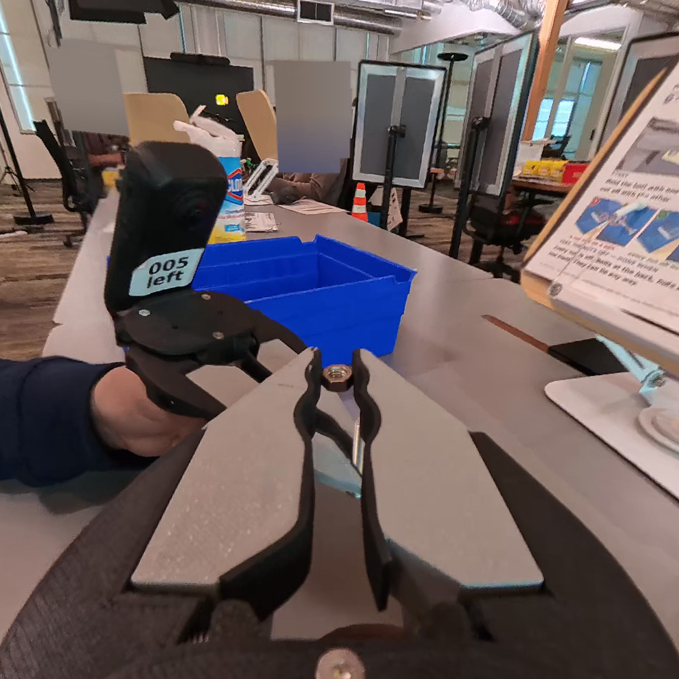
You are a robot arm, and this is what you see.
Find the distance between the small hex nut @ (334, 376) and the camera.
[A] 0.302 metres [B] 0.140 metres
[B]

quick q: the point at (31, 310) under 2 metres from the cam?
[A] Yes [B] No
[B]

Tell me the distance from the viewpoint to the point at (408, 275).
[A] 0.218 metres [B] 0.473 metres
[B]

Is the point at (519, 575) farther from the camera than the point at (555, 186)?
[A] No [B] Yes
[A]

